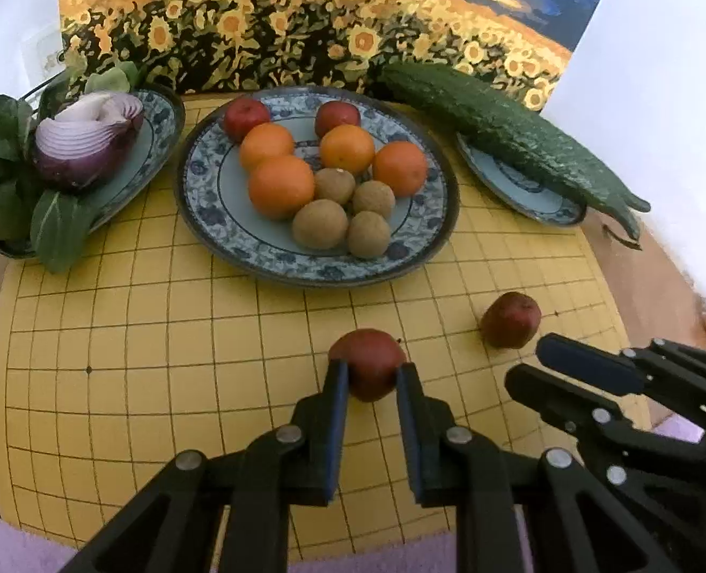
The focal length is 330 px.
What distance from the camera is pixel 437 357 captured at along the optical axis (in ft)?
0.54

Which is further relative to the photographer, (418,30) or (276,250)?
(418,30)

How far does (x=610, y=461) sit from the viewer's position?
69 mm

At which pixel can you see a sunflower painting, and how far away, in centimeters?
(302, 29), 20.3 centimeters

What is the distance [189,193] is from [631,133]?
1.494 ft

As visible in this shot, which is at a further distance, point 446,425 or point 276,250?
point 276,250

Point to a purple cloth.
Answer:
[372, 570]

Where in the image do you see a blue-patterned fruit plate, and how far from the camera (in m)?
[425,238], 0.181 m

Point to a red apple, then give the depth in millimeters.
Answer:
(367, 353), 121 millimeters

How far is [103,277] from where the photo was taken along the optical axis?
0.473ft

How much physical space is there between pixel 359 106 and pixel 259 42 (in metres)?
0.10

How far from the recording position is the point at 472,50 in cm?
23.2

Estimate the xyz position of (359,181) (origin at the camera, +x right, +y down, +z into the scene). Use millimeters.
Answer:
(3, -64, 194)

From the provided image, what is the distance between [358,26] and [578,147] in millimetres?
225

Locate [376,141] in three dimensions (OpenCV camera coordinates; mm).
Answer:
(17, -106, 225)

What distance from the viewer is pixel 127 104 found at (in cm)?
15.4

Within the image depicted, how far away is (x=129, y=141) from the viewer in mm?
154

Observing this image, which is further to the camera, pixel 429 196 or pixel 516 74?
pixel 516 74

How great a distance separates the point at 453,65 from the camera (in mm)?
246

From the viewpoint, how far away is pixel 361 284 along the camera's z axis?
0.497ft
